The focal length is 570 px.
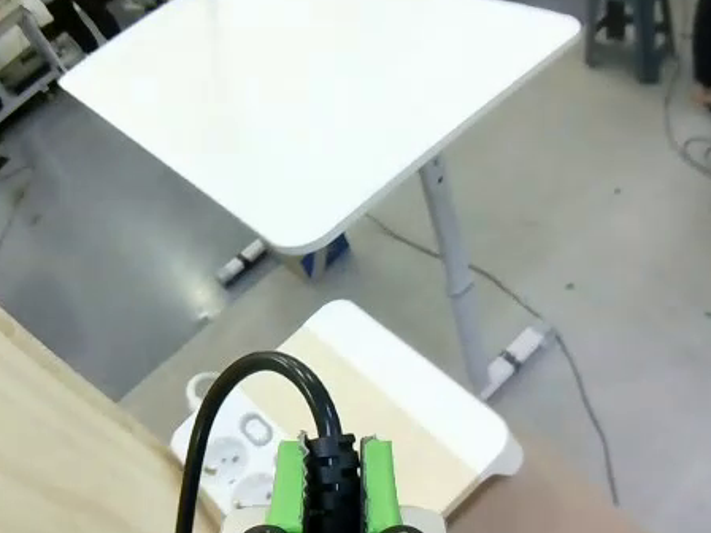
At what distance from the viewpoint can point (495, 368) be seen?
4.734ft

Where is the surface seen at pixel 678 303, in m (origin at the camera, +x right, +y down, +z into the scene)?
(0.915, 0.085, 1.446)

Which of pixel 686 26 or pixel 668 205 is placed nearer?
pixel 668 205

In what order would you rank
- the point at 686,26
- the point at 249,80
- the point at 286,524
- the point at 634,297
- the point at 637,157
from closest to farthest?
1. the point at 286,524
2. the point at 249,80
3. the point at 634,297
4. the point at 637,157
5. the point at 686,26

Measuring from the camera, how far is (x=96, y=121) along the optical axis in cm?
346.4

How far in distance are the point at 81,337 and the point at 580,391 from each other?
5.981ft

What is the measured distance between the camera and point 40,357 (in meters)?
0.298

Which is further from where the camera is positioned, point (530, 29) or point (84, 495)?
point (530, 29)

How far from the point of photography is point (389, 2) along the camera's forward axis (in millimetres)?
1084

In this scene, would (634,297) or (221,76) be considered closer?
(221,76)

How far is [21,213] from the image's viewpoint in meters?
2.966

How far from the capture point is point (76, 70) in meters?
1.417

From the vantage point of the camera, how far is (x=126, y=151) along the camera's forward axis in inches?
117.86

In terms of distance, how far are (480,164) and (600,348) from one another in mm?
869

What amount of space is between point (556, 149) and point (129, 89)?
148.0 cm

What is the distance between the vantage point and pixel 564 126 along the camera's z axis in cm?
207.2

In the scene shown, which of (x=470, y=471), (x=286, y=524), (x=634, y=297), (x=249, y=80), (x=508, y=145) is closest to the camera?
(x=286, y=524)

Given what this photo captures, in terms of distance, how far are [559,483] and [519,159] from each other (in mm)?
1766

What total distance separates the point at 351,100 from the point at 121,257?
71.00 inches

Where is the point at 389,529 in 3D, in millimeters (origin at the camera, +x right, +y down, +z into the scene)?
(7, 51, 104)

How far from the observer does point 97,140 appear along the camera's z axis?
324.6cm

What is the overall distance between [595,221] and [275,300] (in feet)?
3.525

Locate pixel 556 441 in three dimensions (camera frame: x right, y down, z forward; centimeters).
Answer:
(50.0, 41.9, 130.7)
